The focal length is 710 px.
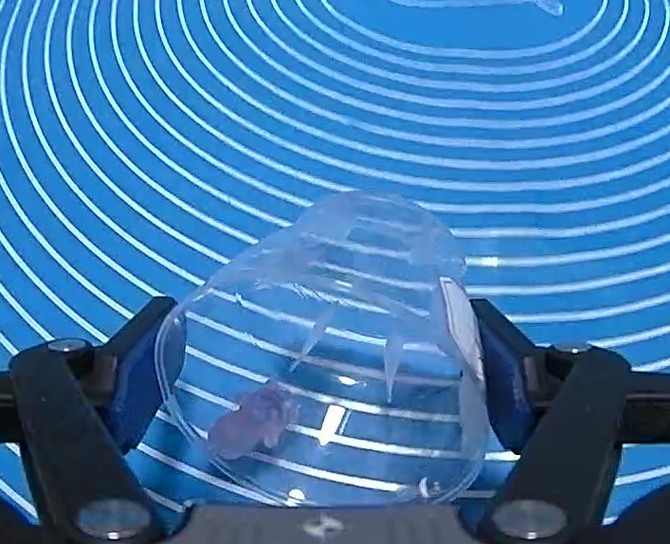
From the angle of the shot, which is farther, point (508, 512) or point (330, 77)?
point (330, 77)

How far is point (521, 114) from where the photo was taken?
0.781ft

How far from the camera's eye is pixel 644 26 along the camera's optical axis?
272 millimetres

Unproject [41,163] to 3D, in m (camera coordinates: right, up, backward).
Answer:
(-0.101, 0.035, -0.227)

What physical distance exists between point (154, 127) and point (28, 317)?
0.275ft

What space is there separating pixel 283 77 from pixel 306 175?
2.01 inches

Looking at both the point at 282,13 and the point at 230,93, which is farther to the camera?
the point at 282,13

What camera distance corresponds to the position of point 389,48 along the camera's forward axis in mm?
262

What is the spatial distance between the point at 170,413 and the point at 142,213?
0.227 feet

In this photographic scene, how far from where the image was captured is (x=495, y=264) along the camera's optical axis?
200mm

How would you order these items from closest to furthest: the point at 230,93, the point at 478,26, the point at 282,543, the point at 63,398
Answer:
1. the point at 282,543
2. the point at 63,398
3. the point at 230,93
4. the point at 478,26

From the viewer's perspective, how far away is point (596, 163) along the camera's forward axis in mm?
223

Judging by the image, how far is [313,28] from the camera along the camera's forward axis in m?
0.27

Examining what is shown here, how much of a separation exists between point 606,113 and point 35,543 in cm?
23.4

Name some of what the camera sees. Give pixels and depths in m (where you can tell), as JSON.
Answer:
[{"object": "blue mat", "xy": [135, 57], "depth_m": 0.263}, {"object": "clear plastic cup", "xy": [334, 341]}]

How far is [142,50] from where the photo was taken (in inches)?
10.43

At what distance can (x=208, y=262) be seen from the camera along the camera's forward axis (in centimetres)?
20.3

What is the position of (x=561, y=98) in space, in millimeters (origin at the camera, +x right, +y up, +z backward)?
(83, 61, -243)
